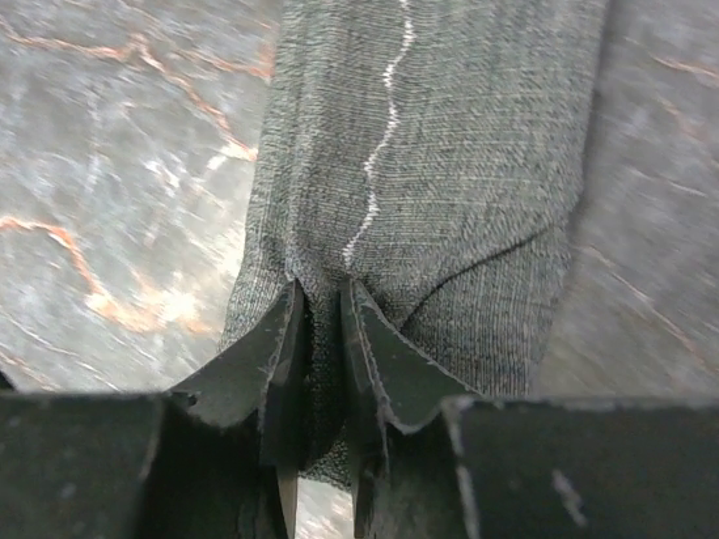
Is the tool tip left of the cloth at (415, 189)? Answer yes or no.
Yes.
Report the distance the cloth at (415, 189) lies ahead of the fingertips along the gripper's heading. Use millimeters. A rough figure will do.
19
